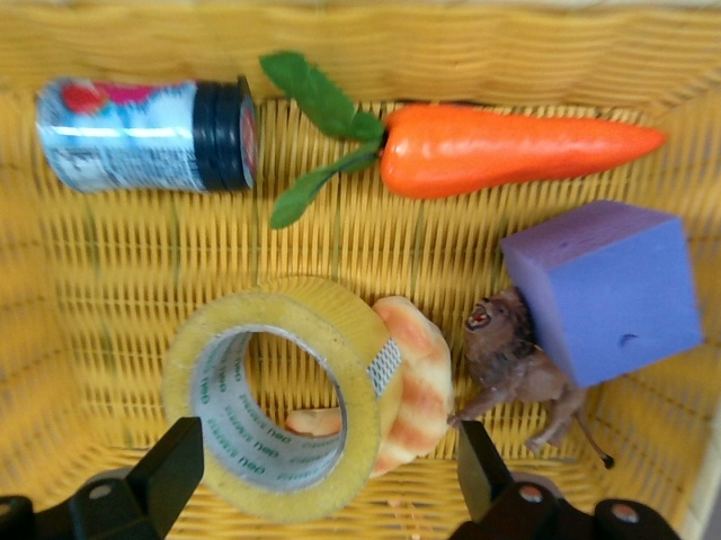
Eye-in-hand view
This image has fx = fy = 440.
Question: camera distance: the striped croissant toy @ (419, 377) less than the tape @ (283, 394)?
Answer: yes

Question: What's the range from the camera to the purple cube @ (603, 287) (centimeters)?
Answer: approx. 18.4 centimeters

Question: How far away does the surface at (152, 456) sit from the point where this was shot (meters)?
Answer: approx. 0.122 meters

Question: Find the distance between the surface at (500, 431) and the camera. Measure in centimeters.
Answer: approx. 27.4 centimeters

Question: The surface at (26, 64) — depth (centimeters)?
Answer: approx. 18.5 centimeters

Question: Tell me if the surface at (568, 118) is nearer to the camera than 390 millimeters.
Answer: yes

